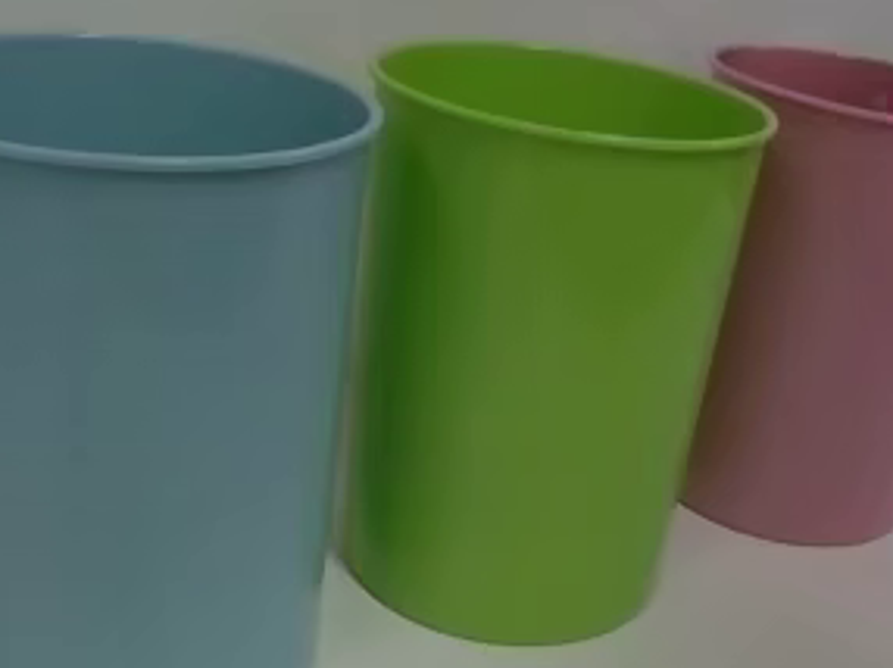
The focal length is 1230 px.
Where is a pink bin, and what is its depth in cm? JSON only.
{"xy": [872, 229], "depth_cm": 53.0}
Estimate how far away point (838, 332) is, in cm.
55.1
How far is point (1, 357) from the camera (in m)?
0.345
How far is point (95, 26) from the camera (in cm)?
52.1
